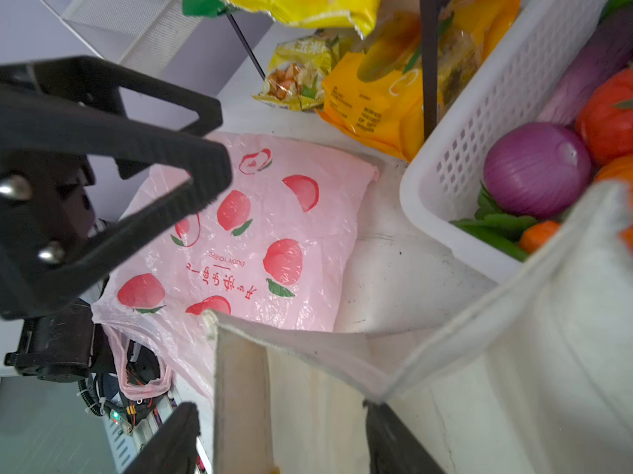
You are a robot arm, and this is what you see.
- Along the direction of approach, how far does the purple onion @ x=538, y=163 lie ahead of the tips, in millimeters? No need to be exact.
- 163 millimetres.
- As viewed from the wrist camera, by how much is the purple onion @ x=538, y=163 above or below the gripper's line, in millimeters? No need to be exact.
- Up: 43 millimetres.
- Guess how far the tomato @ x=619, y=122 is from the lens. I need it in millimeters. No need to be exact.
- 211 millimetres.
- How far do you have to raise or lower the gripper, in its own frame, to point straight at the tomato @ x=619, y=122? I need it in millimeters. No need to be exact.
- Up: 70 millimetres.
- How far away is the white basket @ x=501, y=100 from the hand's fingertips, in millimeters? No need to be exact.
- 290 millimetres.
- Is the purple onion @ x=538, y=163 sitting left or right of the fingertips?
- Right.
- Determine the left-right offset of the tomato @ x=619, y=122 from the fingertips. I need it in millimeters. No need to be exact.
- Right: 254 millimetres.
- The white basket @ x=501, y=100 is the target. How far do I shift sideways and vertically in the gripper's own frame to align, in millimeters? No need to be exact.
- Right: 190 millimetres, up: 83 millimetres.
